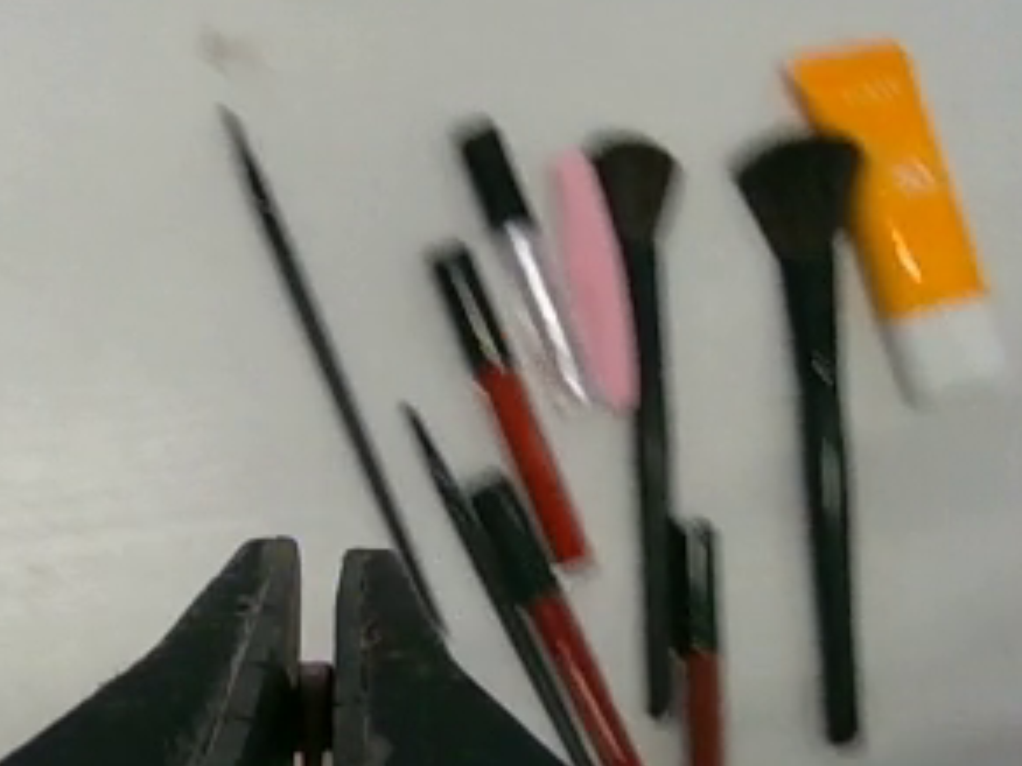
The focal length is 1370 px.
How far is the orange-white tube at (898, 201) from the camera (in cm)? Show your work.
Actual span ~ 11.4 cm
Edge pixels: (840, 48), (967, 381)
Span in the image = sqrt((967 - 840)**2 + (381 - 48)**2) = 356 px
Distance from the camera = focal length * actual span / span in the image = 1370 * 11.4 / 356 = 43.9 cm
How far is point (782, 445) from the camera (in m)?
0.422
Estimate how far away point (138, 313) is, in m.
0.384
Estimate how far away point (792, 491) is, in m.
0.420
